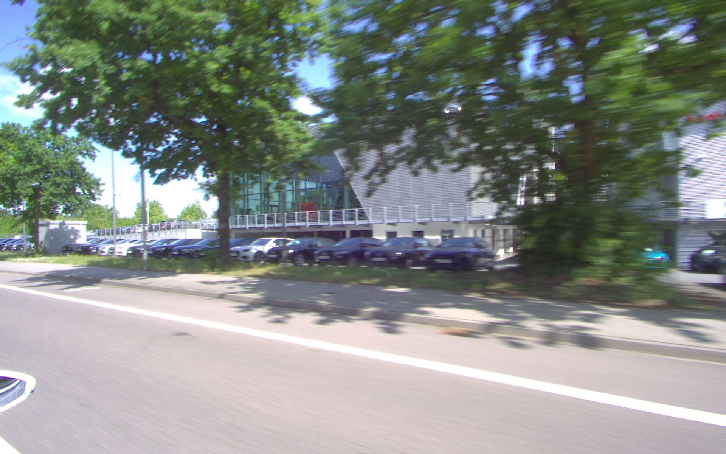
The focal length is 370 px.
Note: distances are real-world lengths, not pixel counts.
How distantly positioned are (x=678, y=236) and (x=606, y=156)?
16289mm

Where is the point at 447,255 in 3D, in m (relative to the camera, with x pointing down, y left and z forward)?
(0.71, -2.93, 12.86)

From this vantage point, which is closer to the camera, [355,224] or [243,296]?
[243,296]

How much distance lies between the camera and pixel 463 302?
766cm

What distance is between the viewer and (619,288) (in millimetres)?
7628

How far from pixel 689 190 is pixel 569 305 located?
821 inches

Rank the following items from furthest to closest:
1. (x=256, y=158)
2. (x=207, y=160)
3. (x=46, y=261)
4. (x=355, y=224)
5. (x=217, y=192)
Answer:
(x=355, y=224) → (x=46, y=261) → (x=207, y=160) → (x=217, y=192) → (x=256, y=158)

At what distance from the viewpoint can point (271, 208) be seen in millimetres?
67221

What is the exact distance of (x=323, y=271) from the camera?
12686 mm

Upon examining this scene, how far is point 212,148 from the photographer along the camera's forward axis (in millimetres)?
13942

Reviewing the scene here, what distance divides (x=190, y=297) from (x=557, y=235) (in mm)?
9226

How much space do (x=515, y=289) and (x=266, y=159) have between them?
1037cm

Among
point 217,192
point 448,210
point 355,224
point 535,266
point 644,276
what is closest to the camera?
point 644,276

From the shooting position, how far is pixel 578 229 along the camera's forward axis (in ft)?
27.1

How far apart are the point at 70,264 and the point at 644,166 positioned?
83.0ft

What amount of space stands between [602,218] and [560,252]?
1288 mm

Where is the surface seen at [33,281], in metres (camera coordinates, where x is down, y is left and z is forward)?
(1.66, 11.93, 13.43)

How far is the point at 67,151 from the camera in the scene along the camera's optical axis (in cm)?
2672

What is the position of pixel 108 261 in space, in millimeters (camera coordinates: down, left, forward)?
(1325, 12957, 18876)

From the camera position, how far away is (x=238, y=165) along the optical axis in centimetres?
1404

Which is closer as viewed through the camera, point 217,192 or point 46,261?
point 217,192

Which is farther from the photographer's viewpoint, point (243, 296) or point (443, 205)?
point (443, 205)

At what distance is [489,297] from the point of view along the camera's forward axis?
811cm
